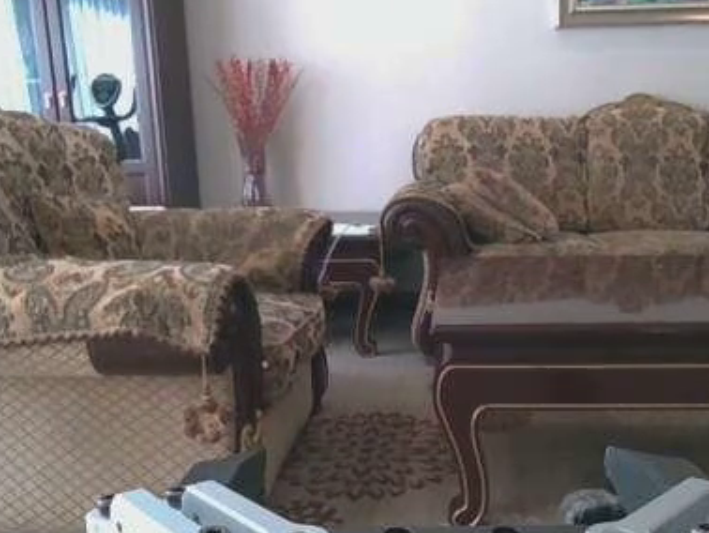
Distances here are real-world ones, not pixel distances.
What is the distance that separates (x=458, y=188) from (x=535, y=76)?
96.8 cm

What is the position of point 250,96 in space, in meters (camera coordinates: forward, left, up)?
(3.526, 0.483, 0.793)

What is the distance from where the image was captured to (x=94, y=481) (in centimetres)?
158.9

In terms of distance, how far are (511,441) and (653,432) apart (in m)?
0.440

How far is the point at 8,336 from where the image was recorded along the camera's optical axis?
1406mm

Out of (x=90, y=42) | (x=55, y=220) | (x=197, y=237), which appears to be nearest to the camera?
(x=55, y=220)

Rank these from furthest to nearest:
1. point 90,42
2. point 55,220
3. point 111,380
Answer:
point 90,42
point 55,220
point 111,380

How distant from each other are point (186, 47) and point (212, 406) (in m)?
2.705

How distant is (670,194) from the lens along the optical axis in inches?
125.69

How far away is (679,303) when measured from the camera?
1.667m

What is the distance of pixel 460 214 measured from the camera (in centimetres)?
283.8

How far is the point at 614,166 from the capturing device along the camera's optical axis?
10.599ft

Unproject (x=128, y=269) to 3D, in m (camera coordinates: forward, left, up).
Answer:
(1.462, 0.437, -0.007)

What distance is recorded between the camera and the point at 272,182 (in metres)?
3.785

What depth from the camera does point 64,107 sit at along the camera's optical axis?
11.189ft

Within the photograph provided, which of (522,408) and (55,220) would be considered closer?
(522,408)

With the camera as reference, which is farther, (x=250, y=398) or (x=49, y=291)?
(x=250, y=398)

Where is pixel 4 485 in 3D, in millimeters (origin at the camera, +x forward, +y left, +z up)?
(1621, 756, -475)

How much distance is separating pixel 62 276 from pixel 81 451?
1.301ft

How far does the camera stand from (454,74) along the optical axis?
140.24 inches

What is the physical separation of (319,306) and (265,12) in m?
2.064

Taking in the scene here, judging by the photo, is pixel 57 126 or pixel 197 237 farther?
pixel 197 237

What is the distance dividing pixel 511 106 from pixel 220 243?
183.5 cm
